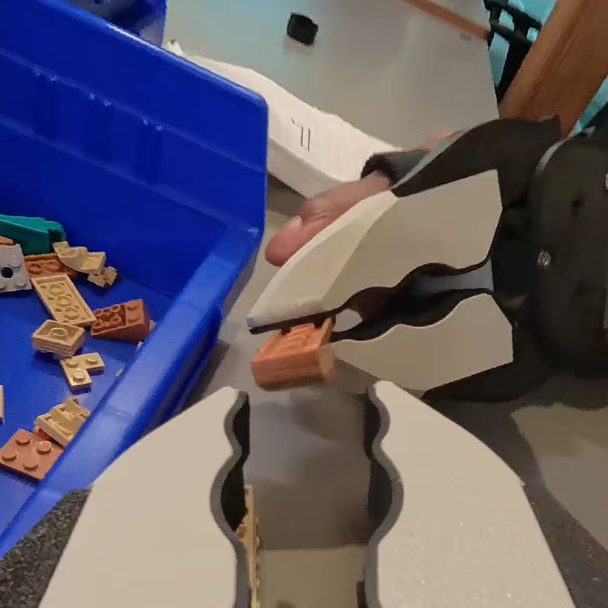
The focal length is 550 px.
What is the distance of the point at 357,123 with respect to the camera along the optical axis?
77.7 centimetres

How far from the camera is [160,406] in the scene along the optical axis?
175mm

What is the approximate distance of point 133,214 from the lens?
10.88 inches

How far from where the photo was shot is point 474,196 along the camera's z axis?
18.5 cm

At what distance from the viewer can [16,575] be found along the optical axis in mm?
71

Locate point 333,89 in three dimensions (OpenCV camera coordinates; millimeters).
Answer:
(42, -278, 858)

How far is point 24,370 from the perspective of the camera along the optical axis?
0.224m

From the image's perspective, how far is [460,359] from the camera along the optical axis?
183mm

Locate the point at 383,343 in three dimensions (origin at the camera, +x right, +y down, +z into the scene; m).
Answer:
(0.024, 0.014, 0.168)

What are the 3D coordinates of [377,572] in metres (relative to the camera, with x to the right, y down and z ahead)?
(0.010, 0.038, 0.071)

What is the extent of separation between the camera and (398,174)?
0.202 metres

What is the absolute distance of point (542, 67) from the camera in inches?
61.81
